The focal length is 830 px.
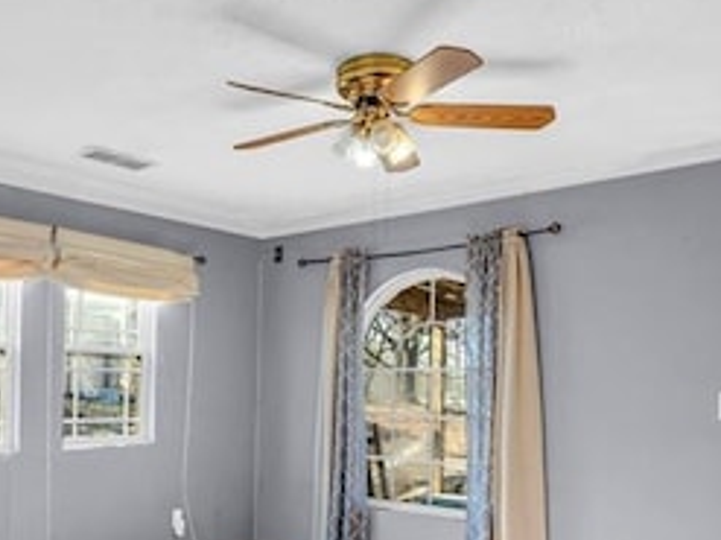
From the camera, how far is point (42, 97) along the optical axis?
3.56 metres

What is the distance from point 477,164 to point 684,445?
5.92 ft

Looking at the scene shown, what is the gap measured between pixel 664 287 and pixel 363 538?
7.87 ft

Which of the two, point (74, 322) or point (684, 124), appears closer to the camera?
point (684, 124)

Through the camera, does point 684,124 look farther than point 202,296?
No

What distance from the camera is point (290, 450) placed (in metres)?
5.87

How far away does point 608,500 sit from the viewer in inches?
177

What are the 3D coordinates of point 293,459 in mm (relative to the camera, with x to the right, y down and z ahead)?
(-502, 1382, 5848)

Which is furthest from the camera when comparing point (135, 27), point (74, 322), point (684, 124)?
point (74, 322)

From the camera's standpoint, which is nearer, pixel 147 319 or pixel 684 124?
pixel 684 124

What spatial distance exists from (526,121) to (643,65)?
0.62 m

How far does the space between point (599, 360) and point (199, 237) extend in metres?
2.74

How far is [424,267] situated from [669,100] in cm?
198

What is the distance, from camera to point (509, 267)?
490 centimetres

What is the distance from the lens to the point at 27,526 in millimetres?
4476

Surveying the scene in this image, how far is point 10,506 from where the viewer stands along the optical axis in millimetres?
4398

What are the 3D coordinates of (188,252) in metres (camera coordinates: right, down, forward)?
(-1.20, -0.10, 5.65)

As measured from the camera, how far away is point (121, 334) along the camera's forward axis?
5277 mm

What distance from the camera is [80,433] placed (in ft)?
16.1

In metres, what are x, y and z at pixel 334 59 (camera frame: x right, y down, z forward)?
(-0.12, -0.74, 3.17)

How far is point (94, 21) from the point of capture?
9.37 ft

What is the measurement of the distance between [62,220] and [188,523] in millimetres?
2208

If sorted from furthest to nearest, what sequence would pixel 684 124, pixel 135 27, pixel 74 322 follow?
pixel 74 322
pixel 684 124
pixel 135 27
